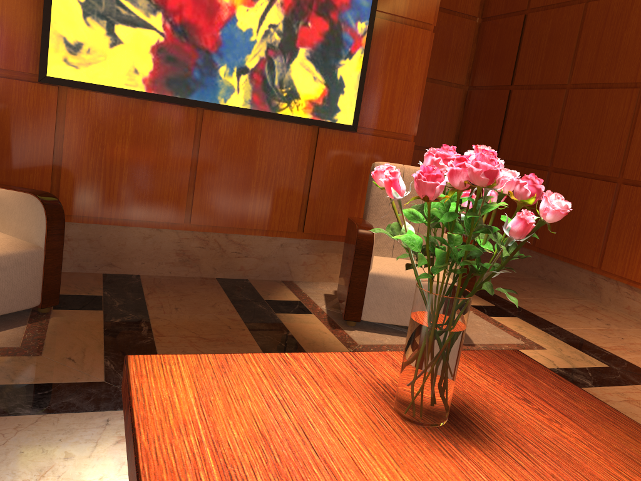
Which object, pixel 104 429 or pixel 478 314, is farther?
pixel 478 314

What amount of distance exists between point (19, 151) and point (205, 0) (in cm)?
140

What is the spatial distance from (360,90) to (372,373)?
9.01ft

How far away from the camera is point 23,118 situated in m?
3.18

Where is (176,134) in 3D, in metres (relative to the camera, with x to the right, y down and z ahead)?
(-0.91, -0.53, 3.50)

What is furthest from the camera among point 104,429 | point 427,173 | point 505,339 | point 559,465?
point 505,339

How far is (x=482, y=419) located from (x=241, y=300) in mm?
2355

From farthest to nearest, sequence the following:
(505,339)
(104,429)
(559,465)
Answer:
(505,339) > (104,429) > (559,465)

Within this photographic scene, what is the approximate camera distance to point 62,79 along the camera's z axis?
10.3 feet

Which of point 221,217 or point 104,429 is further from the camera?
point 221,217

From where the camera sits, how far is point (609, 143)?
4.84m

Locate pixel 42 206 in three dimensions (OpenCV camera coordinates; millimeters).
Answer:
(-1336, -54, 2662)

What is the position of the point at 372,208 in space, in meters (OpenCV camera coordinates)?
(0.34, -0.06, 3.59)

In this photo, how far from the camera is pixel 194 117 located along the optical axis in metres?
3.52

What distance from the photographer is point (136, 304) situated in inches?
122

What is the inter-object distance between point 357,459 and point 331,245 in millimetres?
3095

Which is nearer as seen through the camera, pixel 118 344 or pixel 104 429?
pixel 104 429

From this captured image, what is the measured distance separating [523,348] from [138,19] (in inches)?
119

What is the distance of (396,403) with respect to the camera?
120cm

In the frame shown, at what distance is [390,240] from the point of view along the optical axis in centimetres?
358

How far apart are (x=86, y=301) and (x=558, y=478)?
8.61 ft

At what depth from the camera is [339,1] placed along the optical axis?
3.65 m

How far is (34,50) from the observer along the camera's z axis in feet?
10.3
